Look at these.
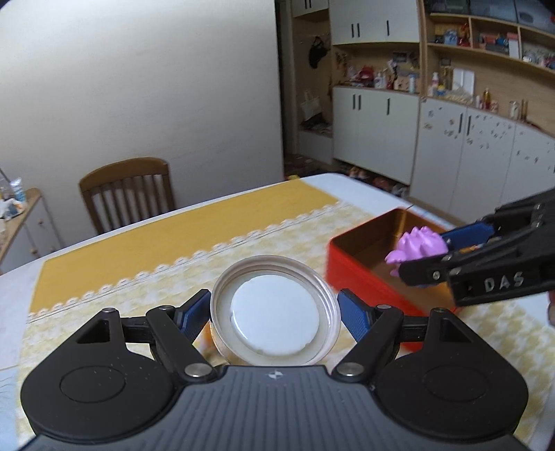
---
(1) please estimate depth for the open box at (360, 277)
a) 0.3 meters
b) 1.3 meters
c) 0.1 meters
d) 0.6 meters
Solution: a
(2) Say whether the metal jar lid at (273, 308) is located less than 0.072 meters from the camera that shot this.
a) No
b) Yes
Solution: a
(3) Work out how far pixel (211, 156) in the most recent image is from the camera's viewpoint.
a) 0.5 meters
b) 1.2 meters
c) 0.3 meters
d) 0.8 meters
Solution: b
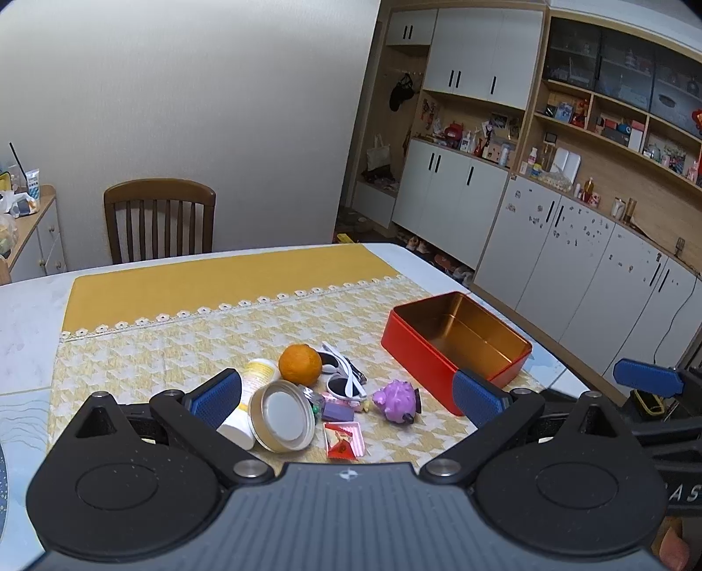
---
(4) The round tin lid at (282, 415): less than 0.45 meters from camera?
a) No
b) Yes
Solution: b
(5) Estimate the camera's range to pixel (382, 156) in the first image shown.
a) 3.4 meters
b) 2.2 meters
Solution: b
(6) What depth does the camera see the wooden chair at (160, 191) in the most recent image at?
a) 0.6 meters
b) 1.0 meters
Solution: b
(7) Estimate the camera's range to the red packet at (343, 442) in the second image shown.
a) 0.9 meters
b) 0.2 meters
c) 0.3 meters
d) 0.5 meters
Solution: c
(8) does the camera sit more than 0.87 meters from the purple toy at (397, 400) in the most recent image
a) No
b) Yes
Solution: a
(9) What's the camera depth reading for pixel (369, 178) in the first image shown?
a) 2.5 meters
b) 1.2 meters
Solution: a
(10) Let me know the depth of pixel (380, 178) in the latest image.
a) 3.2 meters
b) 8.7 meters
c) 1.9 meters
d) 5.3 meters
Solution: a
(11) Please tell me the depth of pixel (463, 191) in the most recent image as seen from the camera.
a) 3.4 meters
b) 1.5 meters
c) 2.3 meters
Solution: c
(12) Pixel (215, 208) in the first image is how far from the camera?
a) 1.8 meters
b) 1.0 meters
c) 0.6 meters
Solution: c
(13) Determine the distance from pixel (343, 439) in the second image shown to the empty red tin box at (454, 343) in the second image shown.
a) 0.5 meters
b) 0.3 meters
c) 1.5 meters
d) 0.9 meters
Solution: b
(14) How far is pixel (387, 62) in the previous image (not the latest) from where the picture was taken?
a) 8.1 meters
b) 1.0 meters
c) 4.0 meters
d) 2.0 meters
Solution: d
